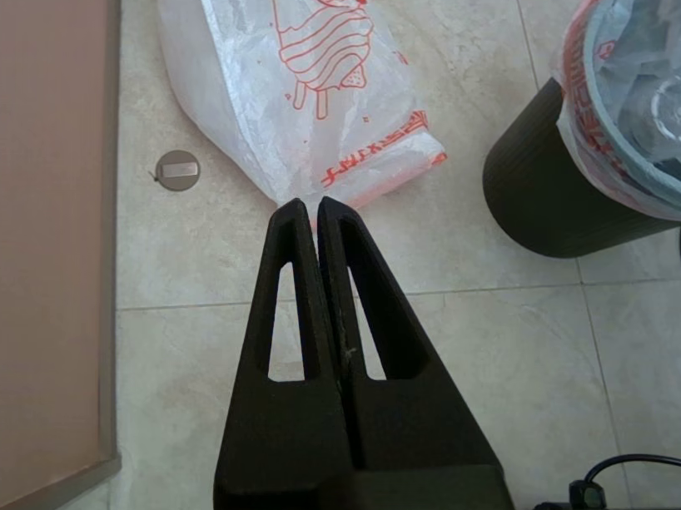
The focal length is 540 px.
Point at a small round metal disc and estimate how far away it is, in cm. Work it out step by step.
Position in the image: (177, 174)
Edges: (162, 186), (192, 156)
Span in the image = √((192 − 162)² + (186 − 156)²) = 42 px
Actual span ≈ 5.8 cm
Distance from the camera = focal length × actual span ÷ span in the image = 540 × 5.8 ÷ 42 = 74.6 cm
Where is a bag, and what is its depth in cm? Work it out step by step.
Position in the image: (285, 60)
Edges: (187, 113), (373, 9)
Span in the image = √((373 − 187)² + (113 − 9)²) = 213 px
Actual span ≈ 27.7 cm
Distance from the camera = focal length × actual span ÷ span in the image = 540 × 27.7 ÷ 213 = 70.2 cm
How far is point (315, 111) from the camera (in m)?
0.677
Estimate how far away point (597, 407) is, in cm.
66.8
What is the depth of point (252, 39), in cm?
65.7
